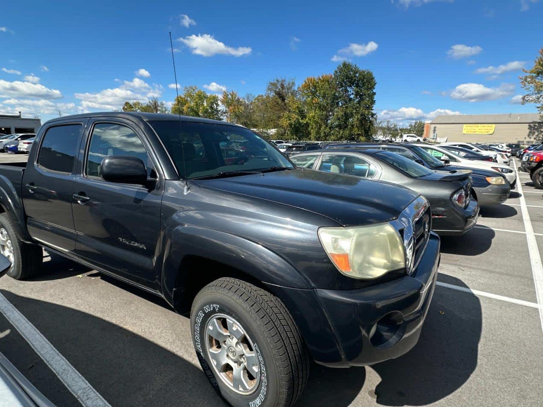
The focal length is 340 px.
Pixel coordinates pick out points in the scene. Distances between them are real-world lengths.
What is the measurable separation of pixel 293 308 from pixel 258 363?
42cm

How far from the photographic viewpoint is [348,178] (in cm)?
292

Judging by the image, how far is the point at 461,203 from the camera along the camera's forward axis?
16.5 feet

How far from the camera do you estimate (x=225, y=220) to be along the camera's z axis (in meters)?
1.99

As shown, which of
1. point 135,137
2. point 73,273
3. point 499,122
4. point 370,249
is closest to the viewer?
point 370,249

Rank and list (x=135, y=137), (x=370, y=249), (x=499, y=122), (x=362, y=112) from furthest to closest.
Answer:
1. (x=499, y=122)
2. (x=362, y=112)
3. (x=135, y=137)
4. (x=370, y=249)

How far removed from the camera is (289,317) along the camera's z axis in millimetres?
1856

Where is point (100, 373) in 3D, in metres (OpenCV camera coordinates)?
(-1.24, 1.24, 2.45)

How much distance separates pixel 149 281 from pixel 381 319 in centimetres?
165

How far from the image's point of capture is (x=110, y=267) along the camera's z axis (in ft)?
9.24

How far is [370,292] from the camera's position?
1.76m

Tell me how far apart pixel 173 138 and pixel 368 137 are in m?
54.4

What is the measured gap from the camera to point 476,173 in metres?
7.59

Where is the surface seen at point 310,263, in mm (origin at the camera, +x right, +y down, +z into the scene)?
(201, 314, 1749)

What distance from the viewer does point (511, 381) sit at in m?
2.40

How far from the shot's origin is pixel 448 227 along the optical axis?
4.92 metres

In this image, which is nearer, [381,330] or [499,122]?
[381,330]

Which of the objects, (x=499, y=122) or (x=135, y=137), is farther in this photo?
(x=499, y=122)

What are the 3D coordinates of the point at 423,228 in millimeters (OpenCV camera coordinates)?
(1173, 191, 2578)

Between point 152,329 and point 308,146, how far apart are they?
22081 millimetres

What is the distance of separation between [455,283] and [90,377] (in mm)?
3878

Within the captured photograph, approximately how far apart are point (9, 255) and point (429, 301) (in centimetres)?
464

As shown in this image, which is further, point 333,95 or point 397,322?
point 333,95
